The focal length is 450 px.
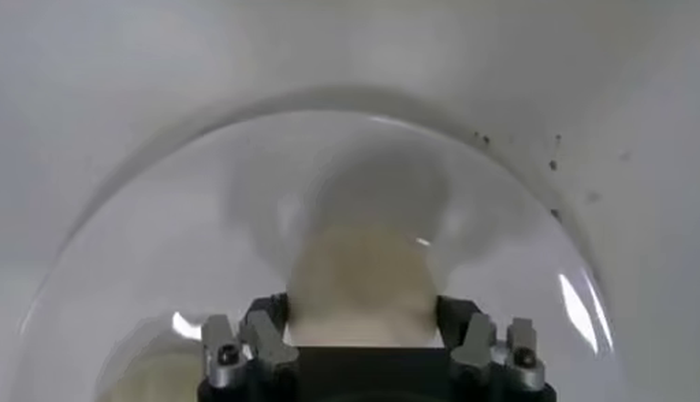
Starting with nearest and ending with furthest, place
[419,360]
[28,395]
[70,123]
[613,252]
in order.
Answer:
[419,360] < [28,395] < [70,123] < [613,252]

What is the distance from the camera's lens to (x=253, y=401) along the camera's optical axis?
13.4cm

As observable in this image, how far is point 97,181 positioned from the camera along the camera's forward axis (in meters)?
0.245

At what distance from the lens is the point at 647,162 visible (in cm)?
27.6

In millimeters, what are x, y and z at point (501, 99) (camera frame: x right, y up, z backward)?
(89, 60, -269)

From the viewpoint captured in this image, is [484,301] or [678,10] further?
[678,10]

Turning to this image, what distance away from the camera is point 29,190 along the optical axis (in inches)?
9.47

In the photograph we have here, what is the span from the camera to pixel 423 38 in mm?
267

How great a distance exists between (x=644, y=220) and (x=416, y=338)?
0.531ft

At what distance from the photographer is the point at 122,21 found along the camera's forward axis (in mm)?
252

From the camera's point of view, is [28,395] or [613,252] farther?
[613,252]

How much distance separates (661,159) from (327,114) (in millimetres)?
205

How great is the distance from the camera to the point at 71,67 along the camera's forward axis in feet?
0.811

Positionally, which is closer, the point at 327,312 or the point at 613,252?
the point at 327,312

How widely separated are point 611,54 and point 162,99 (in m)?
0.268

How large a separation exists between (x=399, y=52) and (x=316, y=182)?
0.302 ft

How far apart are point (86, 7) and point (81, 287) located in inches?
6.12

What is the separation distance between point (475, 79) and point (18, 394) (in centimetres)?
29.7

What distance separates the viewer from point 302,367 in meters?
0.153

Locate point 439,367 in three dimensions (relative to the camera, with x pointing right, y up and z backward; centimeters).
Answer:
(3.0, -5.6, -15.4)

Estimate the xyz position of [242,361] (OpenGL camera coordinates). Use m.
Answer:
(-0.035, -0.052, -0.144)

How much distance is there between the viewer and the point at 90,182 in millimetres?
244

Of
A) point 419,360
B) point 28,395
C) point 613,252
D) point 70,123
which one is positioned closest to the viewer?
point 419,360
